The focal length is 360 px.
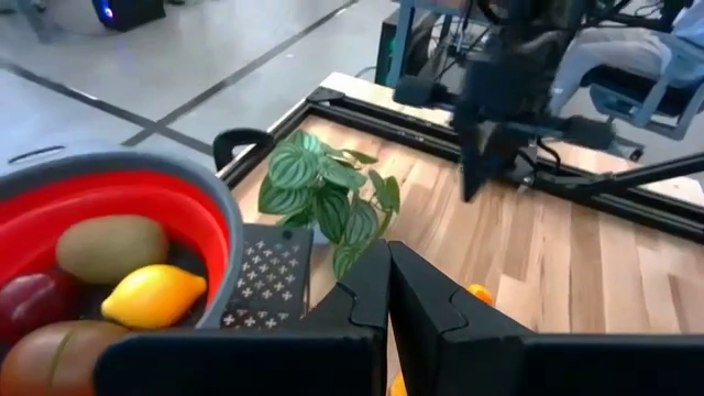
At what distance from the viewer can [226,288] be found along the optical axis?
0.196 metres

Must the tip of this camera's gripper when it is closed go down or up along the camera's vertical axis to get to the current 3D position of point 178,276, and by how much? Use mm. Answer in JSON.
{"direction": "down", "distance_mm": 33}

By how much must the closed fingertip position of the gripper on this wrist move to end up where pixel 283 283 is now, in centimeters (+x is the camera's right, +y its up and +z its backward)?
(-6.8, -4.8, -18.3)

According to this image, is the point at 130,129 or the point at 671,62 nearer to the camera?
the point at 671,62

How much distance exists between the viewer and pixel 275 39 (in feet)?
9.708

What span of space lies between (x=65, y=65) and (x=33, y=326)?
2.975 m

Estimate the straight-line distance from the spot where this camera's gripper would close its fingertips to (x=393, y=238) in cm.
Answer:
40.6

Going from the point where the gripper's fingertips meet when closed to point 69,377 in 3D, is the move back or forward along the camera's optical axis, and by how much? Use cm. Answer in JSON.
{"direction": "forward", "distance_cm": 8.1}

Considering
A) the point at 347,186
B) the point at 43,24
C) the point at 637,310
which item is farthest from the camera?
the point at 43,24

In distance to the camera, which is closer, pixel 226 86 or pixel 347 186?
pixel 347 186

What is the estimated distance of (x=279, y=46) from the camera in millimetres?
2865

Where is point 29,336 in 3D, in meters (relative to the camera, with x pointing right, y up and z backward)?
(-0.189, -0.078, -0.205)

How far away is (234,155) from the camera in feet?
1.966

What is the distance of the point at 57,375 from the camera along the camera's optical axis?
19.0 cm

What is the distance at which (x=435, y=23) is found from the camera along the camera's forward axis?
7.167 feet

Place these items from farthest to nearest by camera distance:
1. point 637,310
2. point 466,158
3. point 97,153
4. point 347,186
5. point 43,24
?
point 43,24 > point 637,310 > point 347,186 > point 466,158 > point 97,153

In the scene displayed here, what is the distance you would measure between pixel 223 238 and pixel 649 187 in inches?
28.10

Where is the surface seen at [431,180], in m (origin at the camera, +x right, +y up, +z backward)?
(0.131, 0.034, -0.602)

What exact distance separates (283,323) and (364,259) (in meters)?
0.202

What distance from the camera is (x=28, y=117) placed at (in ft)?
6.480

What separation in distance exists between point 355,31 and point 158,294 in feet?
11.117

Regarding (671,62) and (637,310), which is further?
(671,62)

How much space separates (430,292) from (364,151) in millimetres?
579

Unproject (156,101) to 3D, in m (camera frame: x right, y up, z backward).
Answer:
(-1.222, 0.615, -2.189)

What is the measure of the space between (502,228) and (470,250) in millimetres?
75

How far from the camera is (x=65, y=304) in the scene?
0.232 meters

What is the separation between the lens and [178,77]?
2410 millimetres
